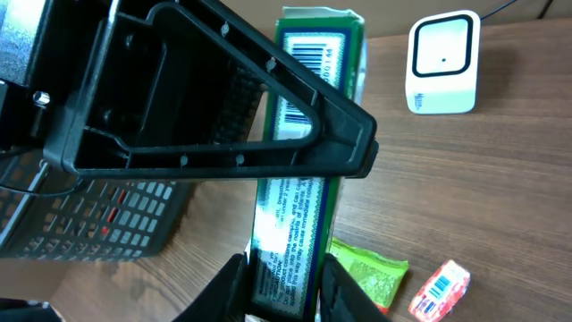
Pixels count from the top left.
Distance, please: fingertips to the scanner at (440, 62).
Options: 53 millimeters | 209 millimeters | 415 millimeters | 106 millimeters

415 millimeters

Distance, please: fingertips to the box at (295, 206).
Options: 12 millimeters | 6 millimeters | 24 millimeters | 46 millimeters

24 millimeters

